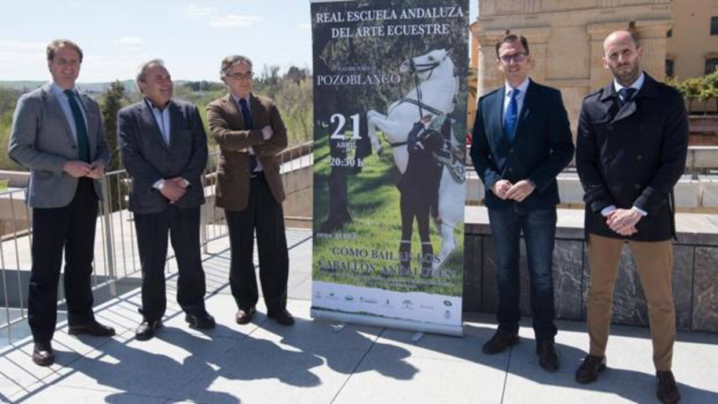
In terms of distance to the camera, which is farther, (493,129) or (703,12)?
(703,12)

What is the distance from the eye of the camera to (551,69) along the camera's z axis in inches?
1037

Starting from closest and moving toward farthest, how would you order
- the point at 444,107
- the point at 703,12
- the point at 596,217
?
the point at 596,217, the point at 444,107, the point at 703,12

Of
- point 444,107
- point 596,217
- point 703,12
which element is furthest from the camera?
point 703,12

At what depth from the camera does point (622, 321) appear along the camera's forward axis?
4.53 m

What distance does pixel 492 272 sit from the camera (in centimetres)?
475

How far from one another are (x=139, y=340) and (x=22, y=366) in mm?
740

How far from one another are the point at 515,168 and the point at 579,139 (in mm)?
416

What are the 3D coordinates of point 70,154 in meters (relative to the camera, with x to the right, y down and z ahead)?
(-1.89, -0.31, 4.05)

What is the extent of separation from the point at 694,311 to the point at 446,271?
5.83 feet

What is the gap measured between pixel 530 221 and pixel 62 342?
3.28 meters

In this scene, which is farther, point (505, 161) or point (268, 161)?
point (268, 161)

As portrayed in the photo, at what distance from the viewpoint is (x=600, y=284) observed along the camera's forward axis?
353 cm

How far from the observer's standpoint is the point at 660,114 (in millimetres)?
3201

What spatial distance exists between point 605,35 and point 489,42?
4.51 m

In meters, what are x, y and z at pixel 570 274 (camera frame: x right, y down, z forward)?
(1.56, 0.53, 4.57)

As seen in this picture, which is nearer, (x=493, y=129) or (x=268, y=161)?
(x=493, y=129)

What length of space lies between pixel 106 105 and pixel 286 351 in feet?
101

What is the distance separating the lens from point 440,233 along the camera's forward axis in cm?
428

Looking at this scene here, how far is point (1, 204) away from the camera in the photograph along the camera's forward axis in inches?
752

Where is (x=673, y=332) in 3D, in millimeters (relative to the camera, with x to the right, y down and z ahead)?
(1711, 711, 3373)

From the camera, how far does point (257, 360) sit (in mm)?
4012

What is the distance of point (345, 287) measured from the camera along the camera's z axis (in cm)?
463
